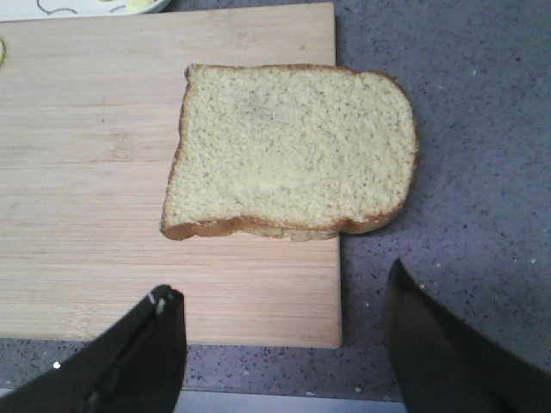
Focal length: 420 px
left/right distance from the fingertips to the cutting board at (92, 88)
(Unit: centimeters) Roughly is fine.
Left by 13 cm
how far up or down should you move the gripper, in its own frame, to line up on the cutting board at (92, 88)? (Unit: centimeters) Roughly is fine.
Up by 4 cm
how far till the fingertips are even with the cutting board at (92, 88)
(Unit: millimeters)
211 mm
